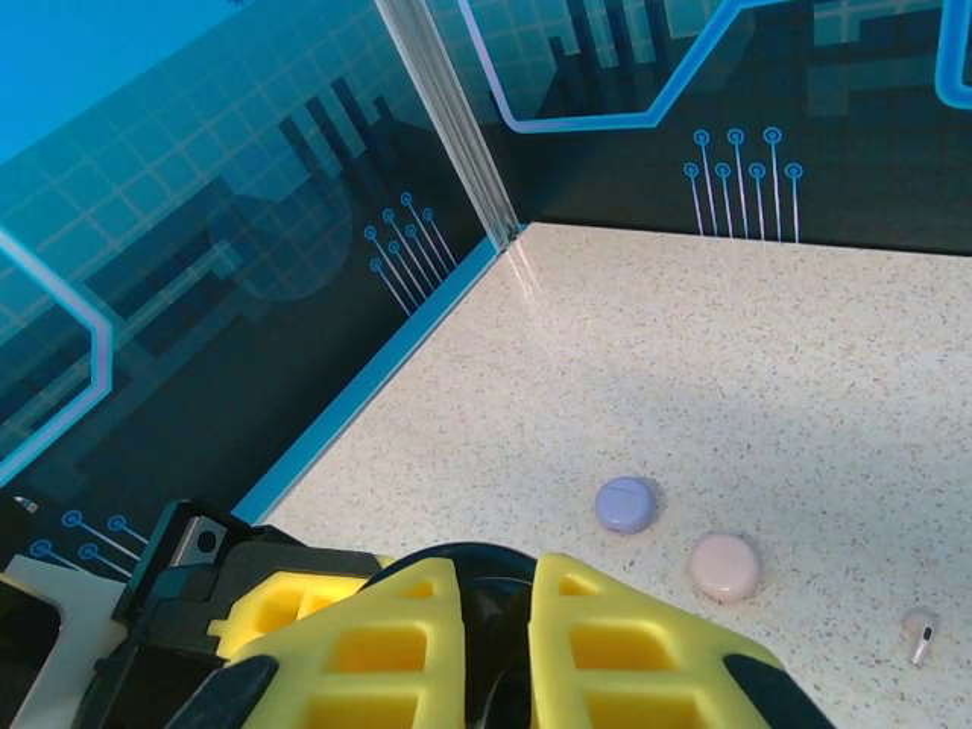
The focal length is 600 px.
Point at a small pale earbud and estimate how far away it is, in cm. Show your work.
Pixel: (919, 618)
Edge pixels: (921, 606), (921, 664)
Size in pixels = 664 - 606 = 58 px
True size: about 3.5 cm
Depth = focal length * true size / size in pixels = 600 * 3.5 / 58 = 36.2 cm
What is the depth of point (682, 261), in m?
0.698
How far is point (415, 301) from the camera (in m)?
0.865
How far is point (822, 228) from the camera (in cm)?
62.0
